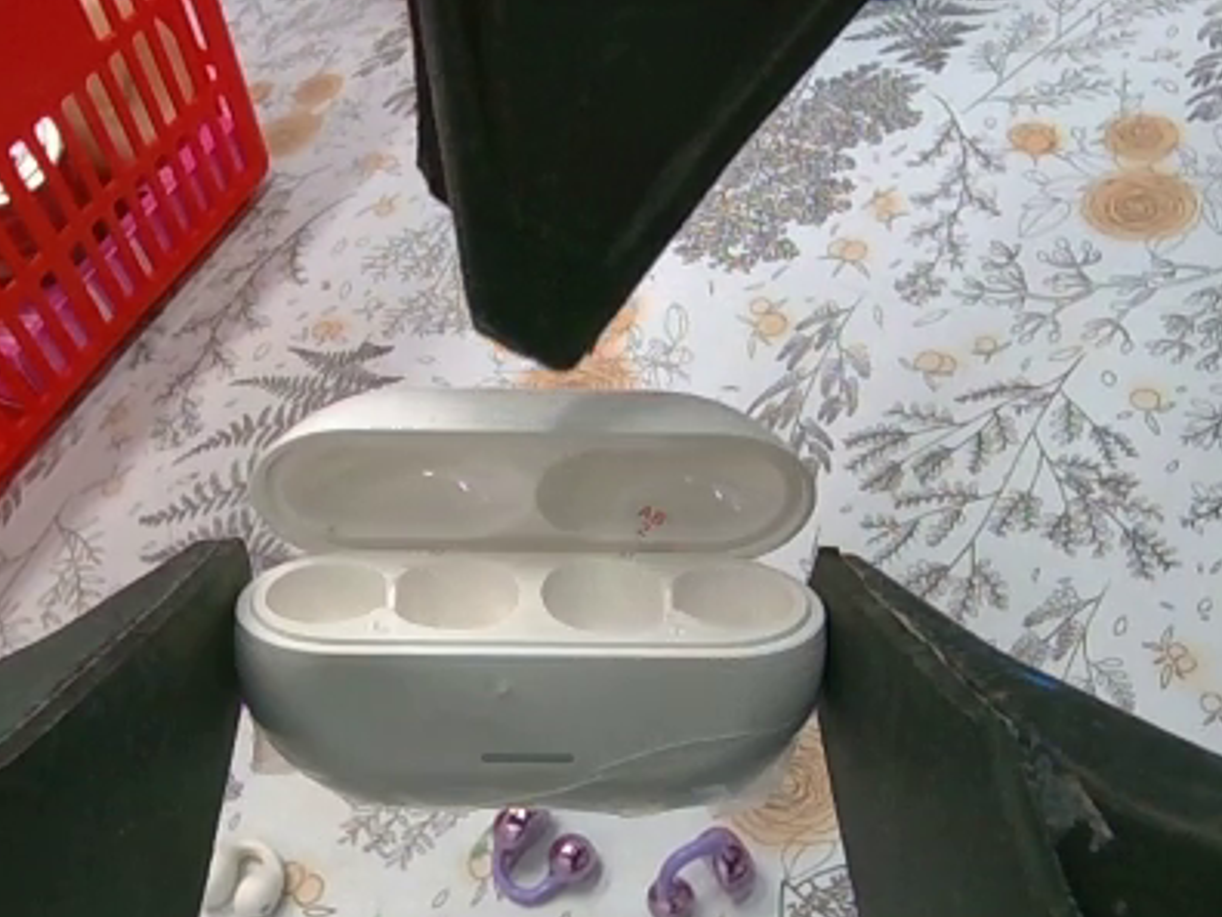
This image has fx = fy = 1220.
Query: 10 cm wide hole, the white charging case pass or not
(yes/no)
Result: Yes.
Query: So how far is the white charging case near <529, 612> from the purple earbud near <674, 900>? [centimetres] Just the number.
Result: 20.9
Query: Which has the larger depth value, the purple earbud near <674, 900> or the white charging case?
Result: purple earbud
